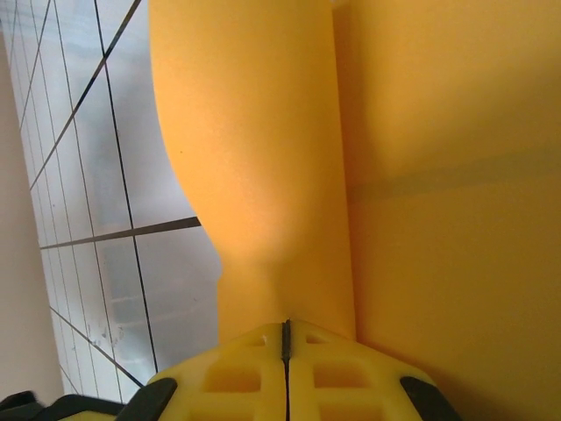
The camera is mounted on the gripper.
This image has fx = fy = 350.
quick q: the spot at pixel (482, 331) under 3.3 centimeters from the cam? No
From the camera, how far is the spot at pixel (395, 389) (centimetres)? The range from the camera to the spot at pixel (395, 389) is 5.9 centimeters.
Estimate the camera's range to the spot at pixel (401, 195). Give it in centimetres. The spot at pixel (401, 195) has a depth from the camera of 6.9 centimeters.
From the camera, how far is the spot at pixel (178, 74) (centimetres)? The photo places the spot at pixel (178, 74) at a depth of 8.5 centimeters.
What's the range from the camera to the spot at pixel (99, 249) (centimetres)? Seen from the camera, the spot at pixel (99, 249) lies at a depth of 26.3 centimeters.
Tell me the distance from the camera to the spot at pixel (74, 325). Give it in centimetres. From where the picture was taken, the spot at pixel (74, 325) is about 40.4 centimeters away.
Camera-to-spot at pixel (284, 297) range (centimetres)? In this image, the depth of the spot at pixel (284, 297) is roughly 8.8 centimeters.
